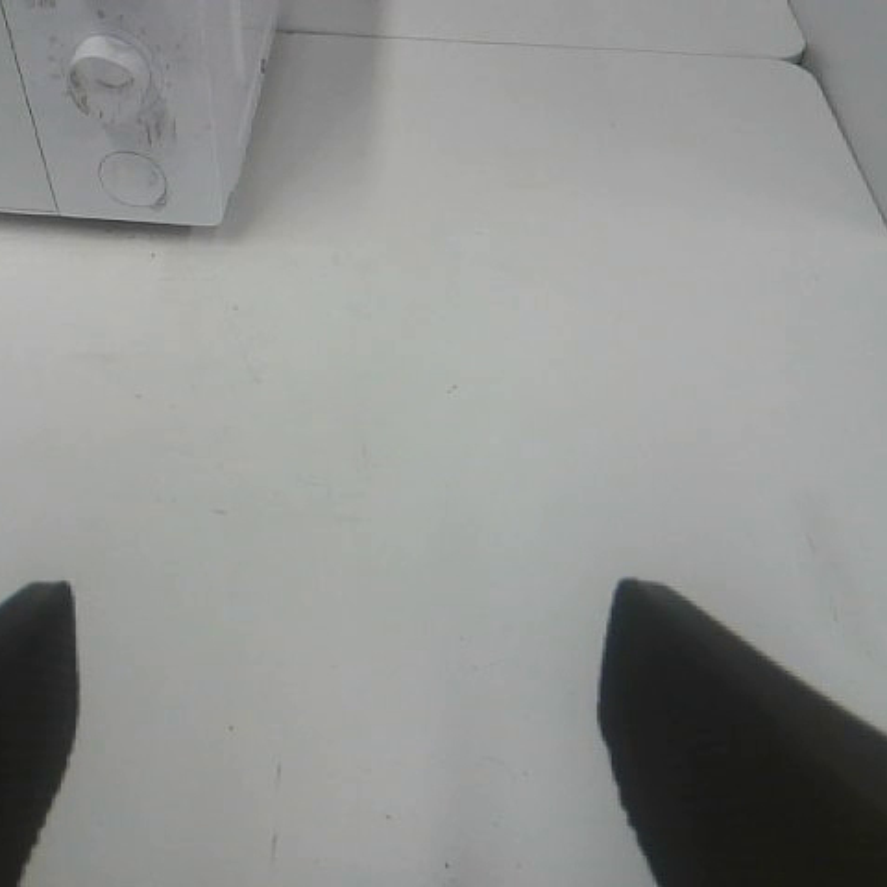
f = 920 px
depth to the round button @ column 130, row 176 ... 49.5 cm
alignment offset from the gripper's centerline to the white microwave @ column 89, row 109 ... 11.3 cm to the left, 4.7 cm up
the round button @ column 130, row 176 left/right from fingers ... 10.4 cm to the left
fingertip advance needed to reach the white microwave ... 36.8 cm
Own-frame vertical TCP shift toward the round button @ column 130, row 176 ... Up
